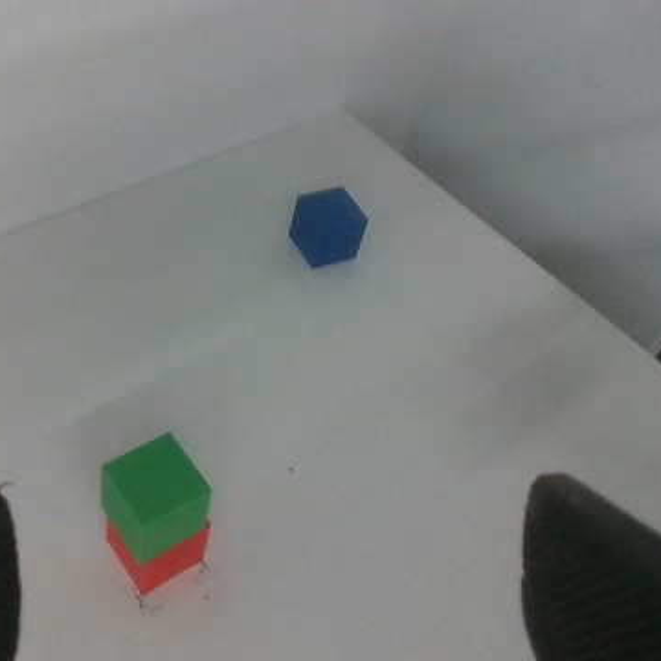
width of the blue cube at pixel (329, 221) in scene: 3.0 in
